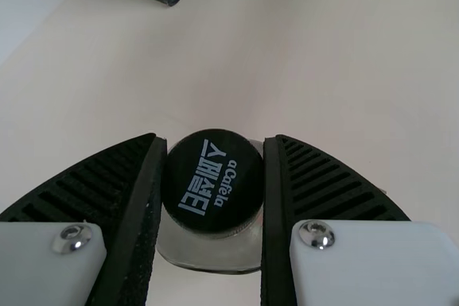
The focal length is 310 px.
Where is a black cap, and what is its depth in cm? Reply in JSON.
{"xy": [213, 177], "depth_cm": 11.1}
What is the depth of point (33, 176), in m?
0.30
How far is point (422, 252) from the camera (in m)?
0.06
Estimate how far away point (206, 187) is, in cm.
11.0
